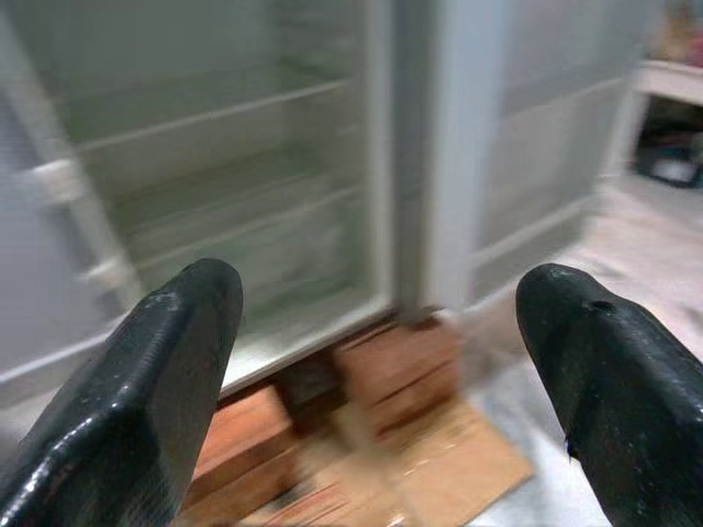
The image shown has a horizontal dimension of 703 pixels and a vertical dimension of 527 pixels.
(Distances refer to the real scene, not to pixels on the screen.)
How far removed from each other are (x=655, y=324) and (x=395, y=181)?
61.7 centimetres

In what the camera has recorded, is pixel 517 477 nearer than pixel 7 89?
No

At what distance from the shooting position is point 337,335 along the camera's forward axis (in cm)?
81.2

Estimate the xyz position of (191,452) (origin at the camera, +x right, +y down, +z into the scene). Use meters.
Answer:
(-0.027, 0.032, 0.074)

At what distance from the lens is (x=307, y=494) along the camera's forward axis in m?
0.81

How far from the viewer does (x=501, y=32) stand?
1.731 ft

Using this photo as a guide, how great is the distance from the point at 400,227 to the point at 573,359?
2.133 feet

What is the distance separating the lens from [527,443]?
0.86m

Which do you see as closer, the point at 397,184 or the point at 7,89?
the point at 7,89

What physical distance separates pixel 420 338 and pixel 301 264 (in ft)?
0.88

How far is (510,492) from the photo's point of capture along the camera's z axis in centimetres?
79.8

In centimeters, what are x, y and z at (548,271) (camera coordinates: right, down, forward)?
(4.1, 0.2, 9.3)

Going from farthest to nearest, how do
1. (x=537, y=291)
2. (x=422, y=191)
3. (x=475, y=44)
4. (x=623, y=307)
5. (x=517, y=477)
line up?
1. (x=517, y=477)
2. (x=422, y=191)
3. (x=475, y=44)
4. (x=537, y=291)
5. (x=623, y=307)

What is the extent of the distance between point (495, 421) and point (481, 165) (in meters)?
0.55

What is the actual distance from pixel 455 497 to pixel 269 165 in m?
0.71

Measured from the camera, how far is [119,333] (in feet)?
0.22

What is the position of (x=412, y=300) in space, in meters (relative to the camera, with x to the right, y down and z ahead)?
(0.105, 0.065, 0.809)

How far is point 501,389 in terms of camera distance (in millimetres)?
958

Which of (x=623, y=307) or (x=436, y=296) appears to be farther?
(x=436, y=296)

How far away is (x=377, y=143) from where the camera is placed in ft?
2.17

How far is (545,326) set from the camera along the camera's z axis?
0.09 m

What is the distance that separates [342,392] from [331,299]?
9.36 inches

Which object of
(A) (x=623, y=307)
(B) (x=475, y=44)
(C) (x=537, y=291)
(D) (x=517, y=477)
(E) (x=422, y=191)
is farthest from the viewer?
(D) (x=517, y=477)
